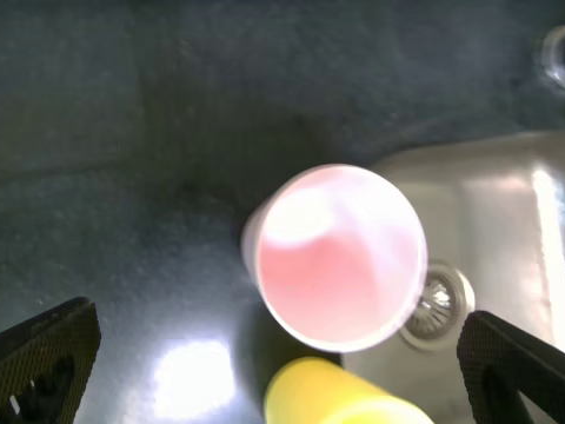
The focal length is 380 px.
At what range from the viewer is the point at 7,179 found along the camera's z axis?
0.198 metres

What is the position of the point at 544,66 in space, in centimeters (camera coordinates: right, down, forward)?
(21.8, -12.1, 32.8)

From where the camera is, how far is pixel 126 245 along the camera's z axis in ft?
0.709

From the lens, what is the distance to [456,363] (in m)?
0.288

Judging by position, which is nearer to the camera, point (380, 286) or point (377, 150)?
point (380, 286)

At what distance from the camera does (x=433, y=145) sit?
29.3cm

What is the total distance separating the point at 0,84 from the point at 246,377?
0.221 meters

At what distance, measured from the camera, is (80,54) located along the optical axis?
0.212 m

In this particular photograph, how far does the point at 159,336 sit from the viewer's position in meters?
0.220

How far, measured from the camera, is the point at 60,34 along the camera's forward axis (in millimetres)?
209

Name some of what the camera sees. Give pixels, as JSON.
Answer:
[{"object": "pink cup", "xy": [338, 259]}]

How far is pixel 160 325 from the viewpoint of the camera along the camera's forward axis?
22.0 cm

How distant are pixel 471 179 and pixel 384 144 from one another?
7.9 centimetres

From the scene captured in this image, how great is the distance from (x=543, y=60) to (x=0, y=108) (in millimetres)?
399

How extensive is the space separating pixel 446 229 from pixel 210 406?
8.09 inches

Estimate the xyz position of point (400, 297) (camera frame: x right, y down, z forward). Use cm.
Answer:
(5.5, 4.0, 18.0)

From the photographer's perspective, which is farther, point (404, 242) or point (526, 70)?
point (526, 70)
